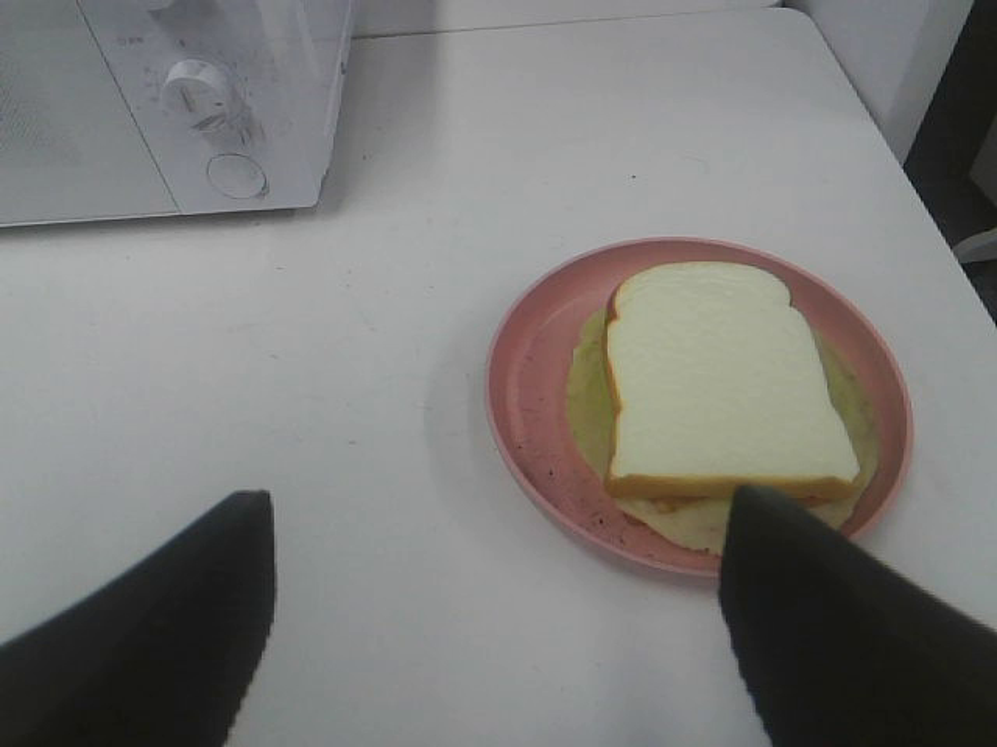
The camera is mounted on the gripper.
Taken left-right from the claw, the sandwich @ (725, 382) is located 11 centimetres right.
Looking down the gripper's axis, the fingertips are behind the round pink plate @ (530, 375) by 29 centimetres.
Ignoring sideways offset, the sandwich @ (725, 382) is ahead of the fingertips along the tool axis by 24 centimetres.
